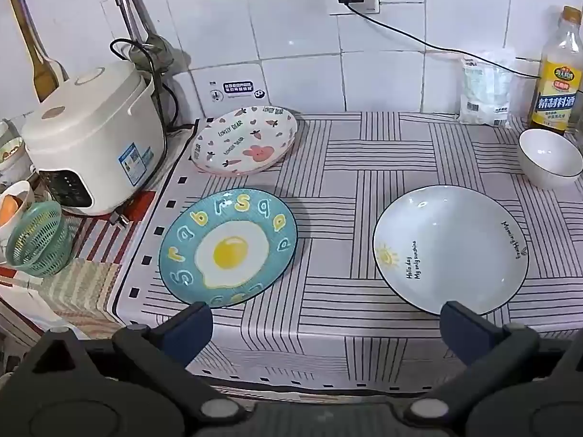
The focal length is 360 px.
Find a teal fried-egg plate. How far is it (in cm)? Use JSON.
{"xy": [228, 248], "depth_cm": 49.2}
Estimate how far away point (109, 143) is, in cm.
49.0
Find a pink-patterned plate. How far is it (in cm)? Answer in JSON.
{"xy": [245, 140], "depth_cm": 65.2}
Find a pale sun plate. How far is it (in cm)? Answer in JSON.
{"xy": [451, 249], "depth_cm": 44.7}
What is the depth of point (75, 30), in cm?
54.9
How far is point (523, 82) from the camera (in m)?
0.570
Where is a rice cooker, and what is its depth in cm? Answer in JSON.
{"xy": [95, 139], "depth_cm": 46.6}
